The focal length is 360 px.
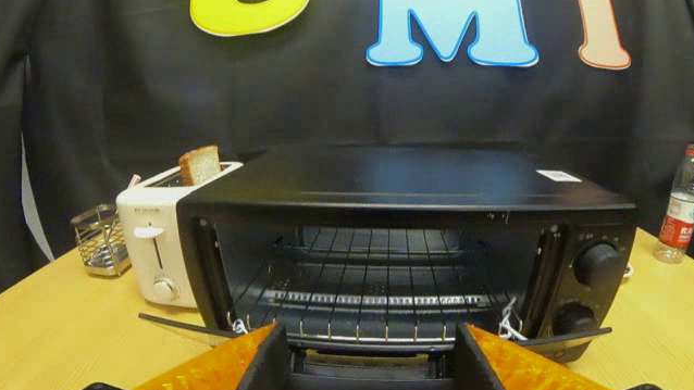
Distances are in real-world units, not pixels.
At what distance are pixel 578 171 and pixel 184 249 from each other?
762 mm

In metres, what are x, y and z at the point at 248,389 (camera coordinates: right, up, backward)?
(-0.032, -0.069, -0.092)

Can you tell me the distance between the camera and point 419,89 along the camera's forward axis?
64.5 cm

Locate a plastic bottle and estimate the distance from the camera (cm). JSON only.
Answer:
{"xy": [681, 204], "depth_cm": 36.7}

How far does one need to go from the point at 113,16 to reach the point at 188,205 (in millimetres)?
778

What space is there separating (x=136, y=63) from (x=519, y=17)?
2.732 ft

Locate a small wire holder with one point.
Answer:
(101,240)

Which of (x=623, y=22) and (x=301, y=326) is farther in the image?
(x=623, y=22)

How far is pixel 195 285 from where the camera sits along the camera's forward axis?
248 mm

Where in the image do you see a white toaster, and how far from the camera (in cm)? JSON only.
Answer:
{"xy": [159, 240], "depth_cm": 35.2}

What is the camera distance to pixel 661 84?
57.3 centimetres

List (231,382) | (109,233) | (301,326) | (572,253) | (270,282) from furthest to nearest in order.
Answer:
1. (109,233)
2. (270,282)
3. (301,326)
4. (572,253)
5. (231,382)

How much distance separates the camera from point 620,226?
0.192 metres

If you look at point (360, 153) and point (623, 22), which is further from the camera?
point (623, 22)

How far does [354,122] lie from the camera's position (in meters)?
0.667

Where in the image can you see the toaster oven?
(406, 246)

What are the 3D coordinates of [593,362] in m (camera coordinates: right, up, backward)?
(0.235, -0.190, -0.248)

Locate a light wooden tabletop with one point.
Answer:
(686,343)

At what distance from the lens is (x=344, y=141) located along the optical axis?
67.6cm

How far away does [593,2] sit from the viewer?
0.564 m

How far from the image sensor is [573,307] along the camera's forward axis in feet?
0.704

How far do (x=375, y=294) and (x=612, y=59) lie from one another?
0.787 m

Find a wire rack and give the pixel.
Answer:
[371, 273]
